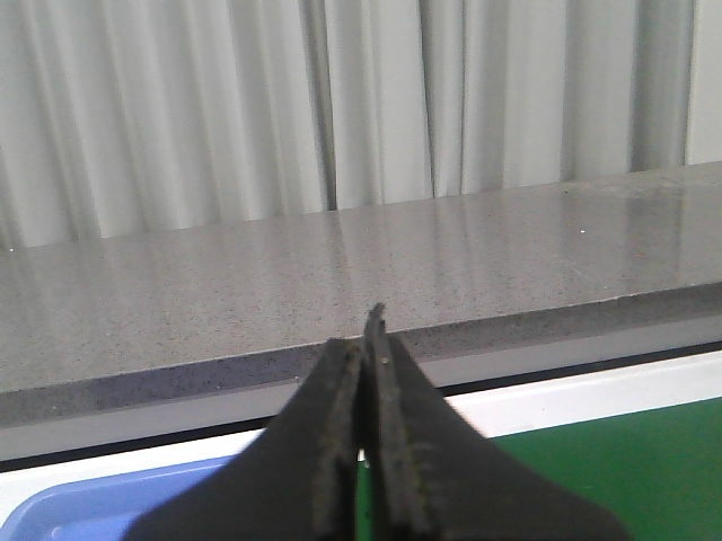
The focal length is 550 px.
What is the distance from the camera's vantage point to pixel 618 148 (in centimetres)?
126.8

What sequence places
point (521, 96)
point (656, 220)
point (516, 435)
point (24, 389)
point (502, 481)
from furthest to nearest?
point (521, 96), point (656, 220), point (24, 389), point (516, 435), point (502, 481)

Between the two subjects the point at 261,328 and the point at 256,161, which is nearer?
the point at 261,328

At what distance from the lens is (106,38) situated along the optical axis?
3.542 feet

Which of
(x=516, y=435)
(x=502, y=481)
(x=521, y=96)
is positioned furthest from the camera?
(x=521, y=96)

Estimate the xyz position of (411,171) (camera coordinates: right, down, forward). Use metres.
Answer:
(0.109, -0.163, 1.219)

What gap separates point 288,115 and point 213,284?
0.476m

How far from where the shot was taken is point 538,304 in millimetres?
650

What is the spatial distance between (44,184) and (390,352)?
1224 millimetres

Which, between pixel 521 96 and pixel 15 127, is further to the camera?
pixel 521 96

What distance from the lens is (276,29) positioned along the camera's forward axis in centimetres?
111.1

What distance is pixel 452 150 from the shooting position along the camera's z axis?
1221 millimetres

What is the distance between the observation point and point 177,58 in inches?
42.89

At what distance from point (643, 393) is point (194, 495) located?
2.175ft

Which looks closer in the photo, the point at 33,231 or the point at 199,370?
the point at 199,370

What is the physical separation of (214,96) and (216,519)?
1.154 meters

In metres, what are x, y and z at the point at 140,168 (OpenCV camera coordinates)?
(-0.463, -0.161, 1.161)

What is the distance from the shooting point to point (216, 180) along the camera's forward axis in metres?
1.193

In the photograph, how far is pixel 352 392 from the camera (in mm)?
97

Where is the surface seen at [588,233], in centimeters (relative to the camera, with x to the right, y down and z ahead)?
(36.2, -1.9, 88.9)

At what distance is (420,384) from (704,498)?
0.397m

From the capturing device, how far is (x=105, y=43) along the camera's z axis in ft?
3.546

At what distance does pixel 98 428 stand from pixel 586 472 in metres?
0.494
